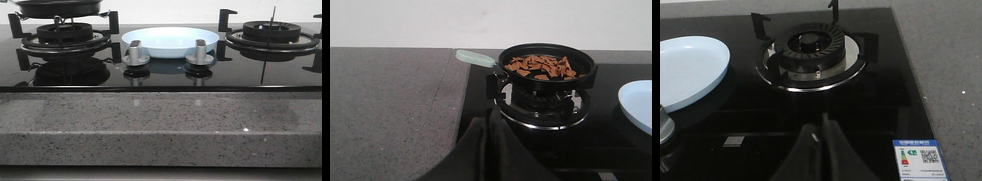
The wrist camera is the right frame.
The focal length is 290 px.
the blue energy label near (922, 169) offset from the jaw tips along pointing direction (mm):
137
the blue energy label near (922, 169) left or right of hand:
right
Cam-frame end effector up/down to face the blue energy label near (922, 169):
down
